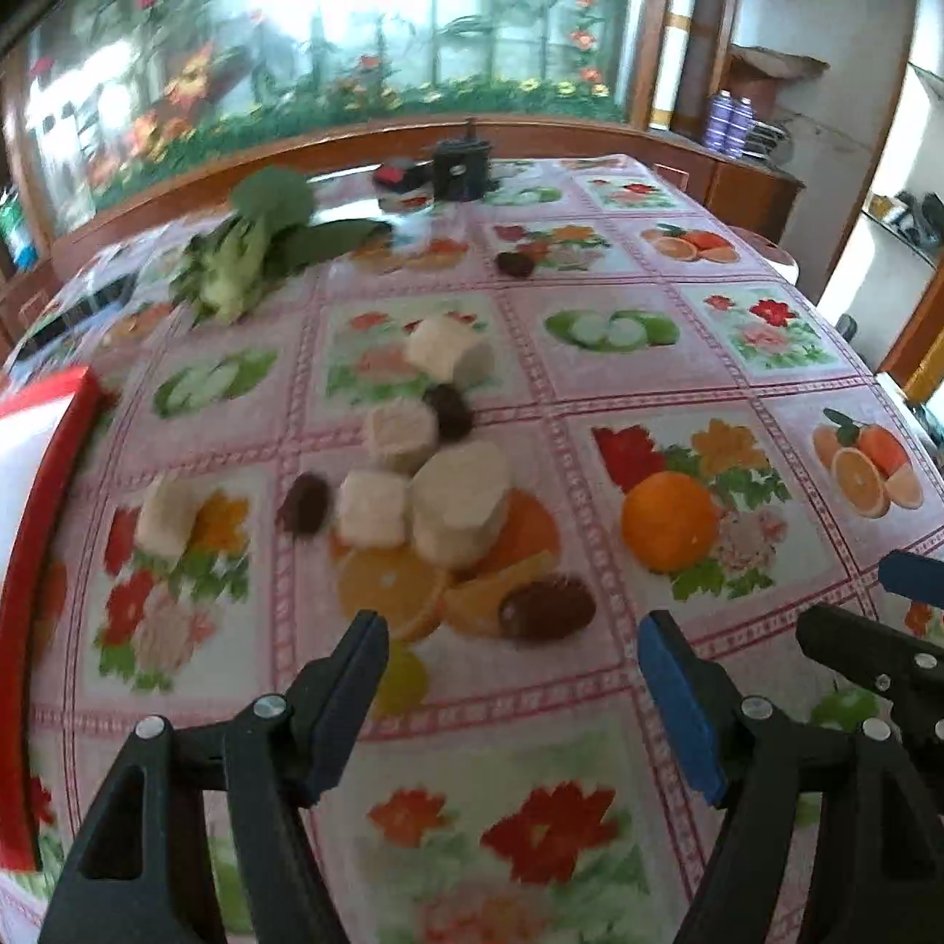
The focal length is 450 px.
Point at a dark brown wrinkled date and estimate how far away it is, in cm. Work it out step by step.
Location: (552, 608)
Edges: (500, 626), (592, 594)
Span in pixels = √((592 − 500)² + (626 − 594)²) = 97 px
Real span ≈ 3.1 cm
Depth = focal length × real span ÷ span in pixels = 450 × 3.1 ÷ 97 = 14.4 cm
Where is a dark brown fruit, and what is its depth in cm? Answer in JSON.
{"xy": [301, 515], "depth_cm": 15.4}
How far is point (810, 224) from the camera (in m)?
0.994
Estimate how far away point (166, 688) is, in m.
0.119
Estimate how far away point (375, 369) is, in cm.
21.4
